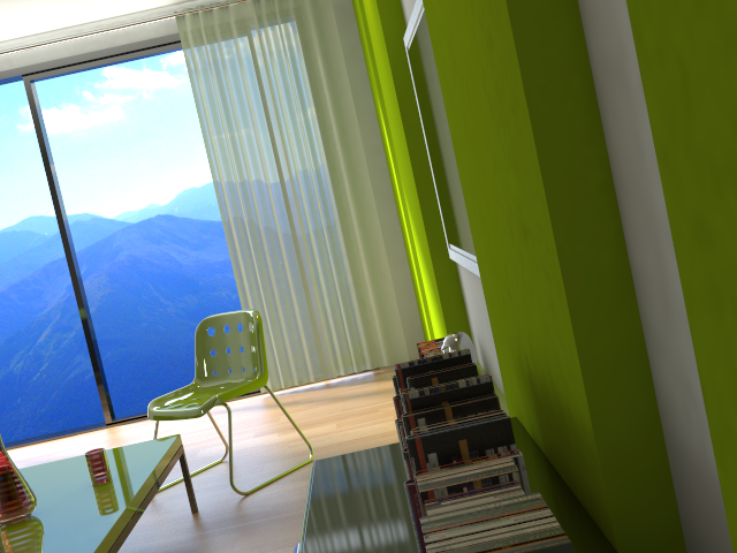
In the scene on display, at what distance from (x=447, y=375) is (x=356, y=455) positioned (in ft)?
1.56

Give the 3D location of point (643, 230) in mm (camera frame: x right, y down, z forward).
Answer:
(376, -62, 1396)

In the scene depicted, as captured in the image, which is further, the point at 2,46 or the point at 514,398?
the point at 2,46

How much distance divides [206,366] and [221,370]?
8 cm

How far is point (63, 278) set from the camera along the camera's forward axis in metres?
12.8

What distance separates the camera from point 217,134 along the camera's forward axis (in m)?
6.68

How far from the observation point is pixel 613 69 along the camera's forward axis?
1371 mm

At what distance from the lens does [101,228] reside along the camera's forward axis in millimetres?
12913

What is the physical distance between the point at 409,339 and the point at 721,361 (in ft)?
20.0

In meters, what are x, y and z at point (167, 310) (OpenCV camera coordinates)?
(-2.57, 0.43, 13.08)

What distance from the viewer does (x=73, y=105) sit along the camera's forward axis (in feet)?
42.0

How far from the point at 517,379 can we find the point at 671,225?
1.41m

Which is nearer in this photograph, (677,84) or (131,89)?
(677,84)

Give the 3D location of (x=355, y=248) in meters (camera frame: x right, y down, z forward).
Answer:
(-0.09, -0.19, 6.79)

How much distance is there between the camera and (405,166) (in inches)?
188

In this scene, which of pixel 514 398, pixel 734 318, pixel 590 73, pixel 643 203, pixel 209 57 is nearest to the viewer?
pixel 734 318

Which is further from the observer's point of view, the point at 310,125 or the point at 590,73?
the point at 310,125

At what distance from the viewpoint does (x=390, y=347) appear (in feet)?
22.4

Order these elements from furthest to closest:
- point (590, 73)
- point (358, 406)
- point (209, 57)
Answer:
point (209, 57) → point (358, 406) → point (590, 73)

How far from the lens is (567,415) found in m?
1.73

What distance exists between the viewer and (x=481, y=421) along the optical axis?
5.11 feet

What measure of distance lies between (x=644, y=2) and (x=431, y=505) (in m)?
0.76

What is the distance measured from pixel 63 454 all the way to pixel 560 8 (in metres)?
5.55
